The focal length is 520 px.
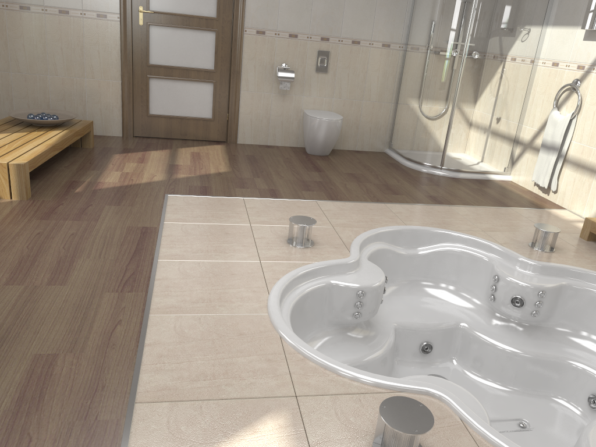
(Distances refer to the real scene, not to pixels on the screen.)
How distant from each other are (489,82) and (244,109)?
2203 mm

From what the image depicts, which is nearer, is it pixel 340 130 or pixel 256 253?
pixel 256 253

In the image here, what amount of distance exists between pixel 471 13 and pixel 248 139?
226 centimetres

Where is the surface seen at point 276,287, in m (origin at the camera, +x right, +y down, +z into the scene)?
(-0.10, 0.28, 2.27)

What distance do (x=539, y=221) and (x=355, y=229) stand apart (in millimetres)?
1446

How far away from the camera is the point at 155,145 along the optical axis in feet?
15.1

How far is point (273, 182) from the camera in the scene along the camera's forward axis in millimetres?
3887

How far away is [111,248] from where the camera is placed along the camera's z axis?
99.2 inches

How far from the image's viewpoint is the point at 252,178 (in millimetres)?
3922

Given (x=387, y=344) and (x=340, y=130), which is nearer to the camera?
(x=387, y=344)

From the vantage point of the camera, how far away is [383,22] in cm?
487

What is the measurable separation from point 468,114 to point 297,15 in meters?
1.78

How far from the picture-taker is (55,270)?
2.25 metres

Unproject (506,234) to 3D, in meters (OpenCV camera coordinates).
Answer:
(1.33, 0.07, 3.30)

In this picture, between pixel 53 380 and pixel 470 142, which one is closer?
pixel 53 380

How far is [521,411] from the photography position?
2.67 metres

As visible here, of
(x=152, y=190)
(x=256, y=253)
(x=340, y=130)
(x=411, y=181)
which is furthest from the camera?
(x=340, y=130)

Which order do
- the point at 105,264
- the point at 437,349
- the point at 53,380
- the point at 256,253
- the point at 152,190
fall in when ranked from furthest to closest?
the point at 152,190, the point at 437,349, the point at 256,253, the point at 105,264, the point at 53,380

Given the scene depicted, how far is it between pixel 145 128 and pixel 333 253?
2862mm

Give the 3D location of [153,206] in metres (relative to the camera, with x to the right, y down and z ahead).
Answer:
(-0.88, -0.10, 3.14)

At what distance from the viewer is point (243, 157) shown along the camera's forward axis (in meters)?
4.53

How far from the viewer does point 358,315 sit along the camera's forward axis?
2581 millimetres

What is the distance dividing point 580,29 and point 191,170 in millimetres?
3148
